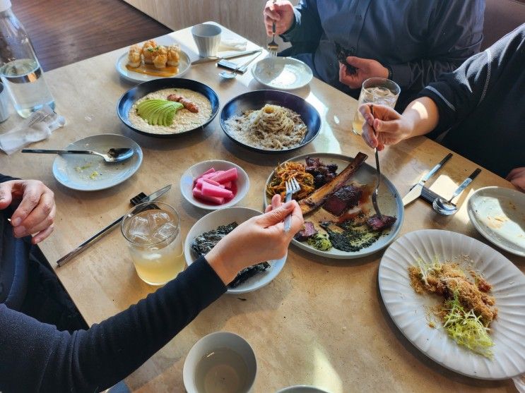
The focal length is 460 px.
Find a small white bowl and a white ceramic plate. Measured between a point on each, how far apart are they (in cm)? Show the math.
Small white bowl: at (226, 220), depth ≈ 73.1 cm
White ceramic plate: at (383, 200), depth ≈ 79.8 cm
Difference in the image plane ≈ 27.1 cm
Depth difference = 79.8 - 73.1 = 6.7 cm
Straight-line distance = √(difference in the image plane² + depth difference²) = √(27.1² + 6.7²) = 27.9 cm
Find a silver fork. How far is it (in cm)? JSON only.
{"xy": [379, 176], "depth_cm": 81.8}
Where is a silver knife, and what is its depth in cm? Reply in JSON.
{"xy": [107, 229], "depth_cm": 73.5}
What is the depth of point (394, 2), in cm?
109.8
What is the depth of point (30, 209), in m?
0.698
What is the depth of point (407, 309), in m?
0.642
